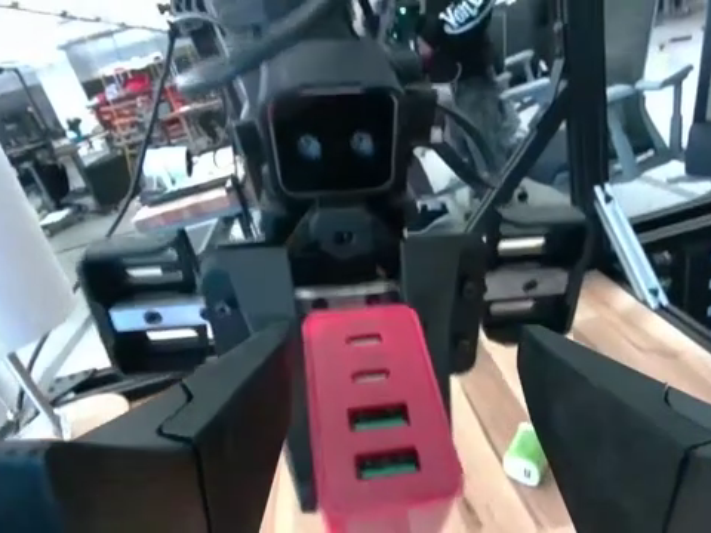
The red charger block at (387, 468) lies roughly 2.7 cm from the fingertips.
